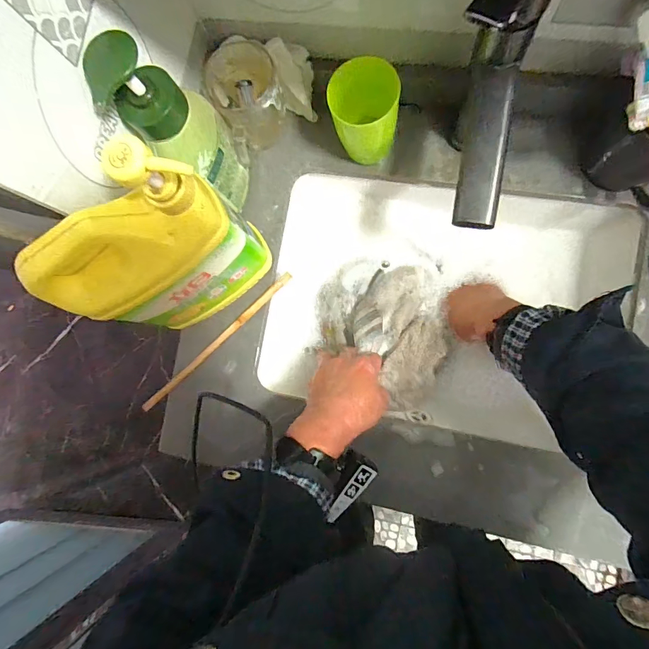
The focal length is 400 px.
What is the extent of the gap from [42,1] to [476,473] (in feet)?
1.753

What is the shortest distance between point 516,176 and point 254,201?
11.96 inches

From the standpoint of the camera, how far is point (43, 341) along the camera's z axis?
54.10 inches

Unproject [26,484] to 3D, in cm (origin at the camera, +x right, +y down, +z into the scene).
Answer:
(-98.3, 52.8, 131.2)

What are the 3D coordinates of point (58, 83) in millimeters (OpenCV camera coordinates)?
(-189, -172, 283)

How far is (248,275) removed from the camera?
0.430 m

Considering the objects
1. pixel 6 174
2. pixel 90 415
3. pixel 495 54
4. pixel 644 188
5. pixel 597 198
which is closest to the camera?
pixel 6 174

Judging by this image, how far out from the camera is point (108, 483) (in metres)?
1.263

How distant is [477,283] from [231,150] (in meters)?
0.341

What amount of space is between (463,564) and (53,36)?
1.447 feet

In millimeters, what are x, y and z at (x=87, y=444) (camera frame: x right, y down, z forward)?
(-756, 382, 1268)

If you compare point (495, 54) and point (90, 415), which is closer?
point (495, 54)

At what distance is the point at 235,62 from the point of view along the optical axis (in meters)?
0.445

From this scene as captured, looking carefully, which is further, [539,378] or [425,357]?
[425,357]

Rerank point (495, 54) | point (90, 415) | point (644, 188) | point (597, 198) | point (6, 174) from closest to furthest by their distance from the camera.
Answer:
point (6, 174) < point (495, 54) < point (644, 188) < point (597, 198) < point (90, 415)

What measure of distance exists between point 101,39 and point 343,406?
1.140 ft

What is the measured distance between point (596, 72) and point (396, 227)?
0.819ft

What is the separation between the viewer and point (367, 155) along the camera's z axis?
0.445 meters

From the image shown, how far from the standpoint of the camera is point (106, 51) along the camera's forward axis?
11.62 inches

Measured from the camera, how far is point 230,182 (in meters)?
0.438

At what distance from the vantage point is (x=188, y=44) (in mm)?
413

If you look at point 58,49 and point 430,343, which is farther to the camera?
point 430,343

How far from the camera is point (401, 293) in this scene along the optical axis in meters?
0.521
